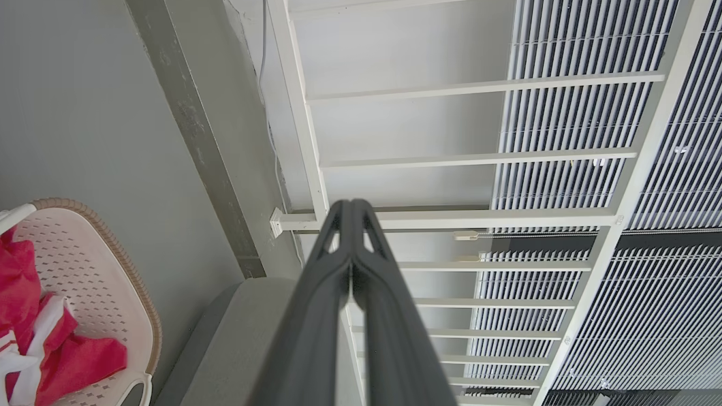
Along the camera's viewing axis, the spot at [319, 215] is 97.5 centimetres out.
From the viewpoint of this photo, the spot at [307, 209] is 112.9 centimetres away.
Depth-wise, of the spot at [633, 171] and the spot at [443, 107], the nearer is the spot at [633, 171].
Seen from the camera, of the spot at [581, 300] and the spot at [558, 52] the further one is the spot at [581, 300].
